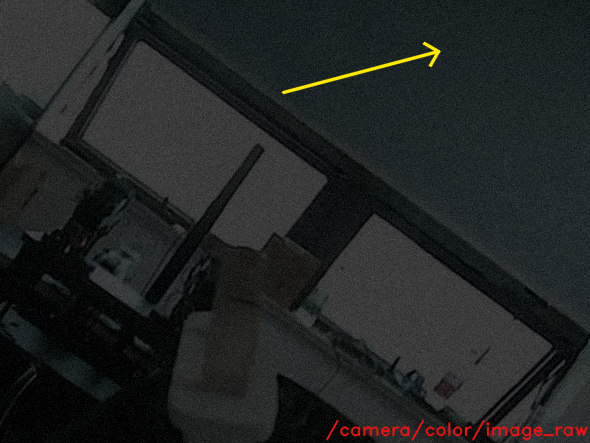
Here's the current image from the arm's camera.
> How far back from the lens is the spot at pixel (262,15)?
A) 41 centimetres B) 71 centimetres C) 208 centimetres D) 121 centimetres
C) 208 centimetres
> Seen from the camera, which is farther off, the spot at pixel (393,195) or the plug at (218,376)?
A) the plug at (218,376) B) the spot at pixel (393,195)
B) the spot at pixel (393,195)
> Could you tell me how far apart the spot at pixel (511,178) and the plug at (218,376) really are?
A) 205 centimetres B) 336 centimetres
A) 205 centimetres
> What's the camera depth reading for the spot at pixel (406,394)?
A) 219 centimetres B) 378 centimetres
A) 219 centimetres
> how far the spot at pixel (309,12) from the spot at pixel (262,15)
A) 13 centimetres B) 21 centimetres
A) 13 centimetres
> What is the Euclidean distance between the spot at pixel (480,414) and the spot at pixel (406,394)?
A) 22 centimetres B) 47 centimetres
A) 22 centimetres
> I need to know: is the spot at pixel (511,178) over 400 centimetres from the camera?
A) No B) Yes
A) No
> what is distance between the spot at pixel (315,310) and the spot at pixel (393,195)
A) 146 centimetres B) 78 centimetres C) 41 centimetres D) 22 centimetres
C) 41 centimetres
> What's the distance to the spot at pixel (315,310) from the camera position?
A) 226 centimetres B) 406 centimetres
A) 226 centimetres
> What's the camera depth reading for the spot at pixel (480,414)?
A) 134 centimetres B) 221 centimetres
B) 221 centimetres
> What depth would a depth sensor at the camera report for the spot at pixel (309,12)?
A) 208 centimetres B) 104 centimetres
A) 208 centimetres
